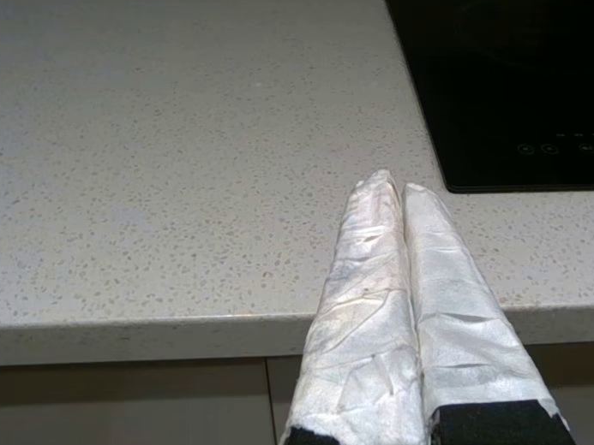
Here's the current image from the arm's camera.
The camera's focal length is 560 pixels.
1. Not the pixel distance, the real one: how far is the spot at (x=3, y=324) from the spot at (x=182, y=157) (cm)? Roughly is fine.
Roughly 16 cm in a straight line.
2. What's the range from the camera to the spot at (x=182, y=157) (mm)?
420 mm.
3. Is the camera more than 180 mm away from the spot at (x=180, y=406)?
Yep
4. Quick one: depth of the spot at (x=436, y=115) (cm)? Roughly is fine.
Looks like 45 cm.
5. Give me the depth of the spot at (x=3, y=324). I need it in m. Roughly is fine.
Roughly 0.32 m from the viewpoint.
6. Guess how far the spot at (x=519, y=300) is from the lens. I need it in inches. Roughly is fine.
I'd say 12 in.
